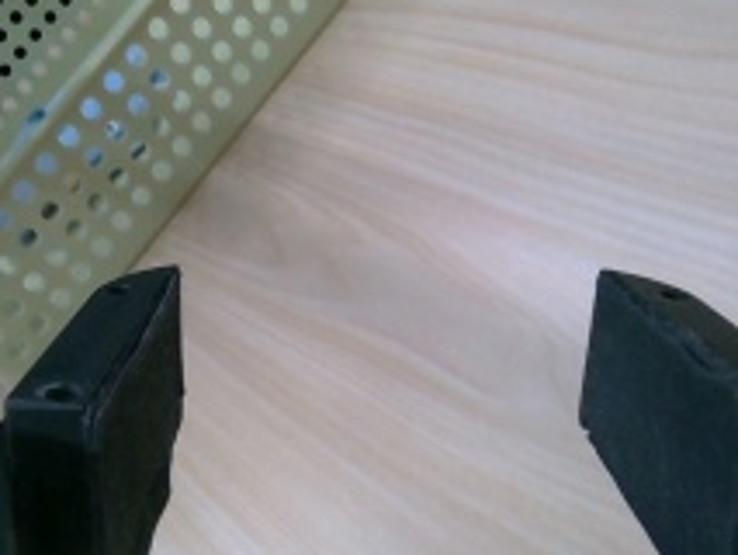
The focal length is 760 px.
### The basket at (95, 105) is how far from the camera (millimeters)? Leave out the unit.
312

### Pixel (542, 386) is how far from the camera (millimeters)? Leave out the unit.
233

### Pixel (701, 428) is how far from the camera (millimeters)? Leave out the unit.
77

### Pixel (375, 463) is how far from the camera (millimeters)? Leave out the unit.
246

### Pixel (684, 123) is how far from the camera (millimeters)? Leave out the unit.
253

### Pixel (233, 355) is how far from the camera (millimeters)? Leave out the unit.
300

